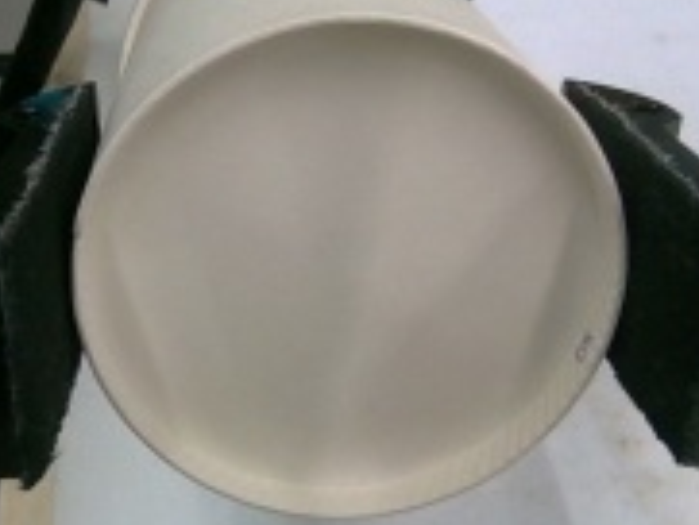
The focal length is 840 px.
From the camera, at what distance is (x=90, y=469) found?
21.2 cm

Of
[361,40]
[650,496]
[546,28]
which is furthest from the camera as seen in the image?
[546,28]

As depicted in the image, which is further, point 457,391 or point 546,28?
point 546,28

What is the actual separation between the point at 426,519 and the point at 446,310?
13.7 centimetres

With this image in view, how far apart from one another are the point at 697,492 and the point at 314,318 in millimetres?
169

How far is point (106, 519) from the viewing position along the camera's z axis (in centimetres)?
20.3

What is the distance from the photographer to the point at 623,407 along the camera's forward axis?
23.5 cm

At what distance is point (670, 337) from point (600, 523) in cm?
14.0

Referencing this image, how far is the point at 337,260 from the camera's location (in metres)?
0.081

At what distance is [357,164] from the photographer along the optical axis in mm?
76

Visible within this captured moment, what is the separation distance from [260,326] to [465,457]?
26 millimetres

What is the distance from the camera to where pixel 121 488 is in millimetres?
208

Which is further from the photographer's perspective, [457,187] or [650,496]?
[650,496]

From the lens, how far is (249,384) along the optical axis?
3.39 inches

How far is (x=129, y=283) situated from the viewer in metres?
0.080

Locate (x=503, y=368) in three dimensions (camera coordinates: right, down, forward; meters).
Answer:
(0.015, 0.011, 0.088)

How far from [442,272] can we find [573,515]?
0.490 feet

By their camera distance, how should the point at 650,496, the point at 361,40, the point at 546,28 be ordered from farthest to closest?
the point at 546,28, the point at 650,496, the point at 361,40

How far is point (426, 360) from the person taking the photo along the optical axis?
3.39 inches

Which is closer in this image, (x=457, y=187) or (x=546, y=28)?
(x=457, y=187)

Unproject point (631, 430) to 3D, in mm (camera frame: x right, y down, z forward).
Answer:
(72, 43, 230)

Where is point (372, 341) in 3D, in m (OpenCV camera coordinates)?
(0.002, 0.008, 0.084)

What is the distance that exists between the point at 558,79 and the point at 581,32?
0.043 m
